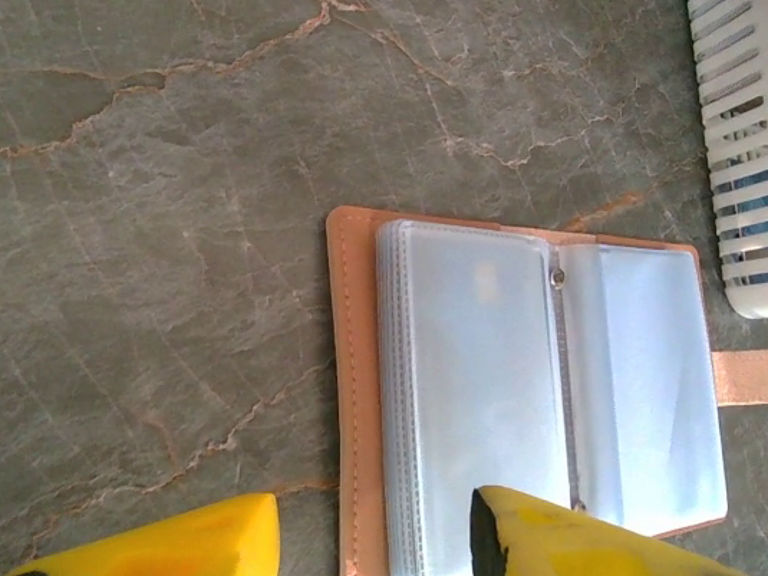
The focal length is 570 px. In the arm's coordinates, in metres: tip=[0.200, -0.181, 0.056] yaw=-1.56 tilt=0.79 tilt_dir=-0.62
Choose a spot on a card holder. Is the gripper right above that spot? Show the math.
Card holder: pixel (544, 410)
Spot straight below the gripper: (271, 482)
Offset right in the image ≈ 0.078 m
Offset up in the image ≈ 0.015 m
Image right, in the arm's axes = (cos(yaw), sin(yaw)) = (cos(-1.56), sin(-1.56)) = (0.011, -1.000)
Image up, in the arm's axes = (-sin(yaw), cos(yaw)) = (1.000, 0.011)
Move = offset right × image right + offset up × image up = 0.078 × (0.011, -1.000) + 0.015 × (1.000, 0.011) = (0.016, -0.078) m
Goal = tip + move = (0.200, -0.181) + (0.016, -0.078) = (0.216, -0.259) m
Distance to move = √(0.016² + (-0.078)²) = 0.080 m
Lined up (within 0.02 m)? 0.080 ≥ 0.02, so no
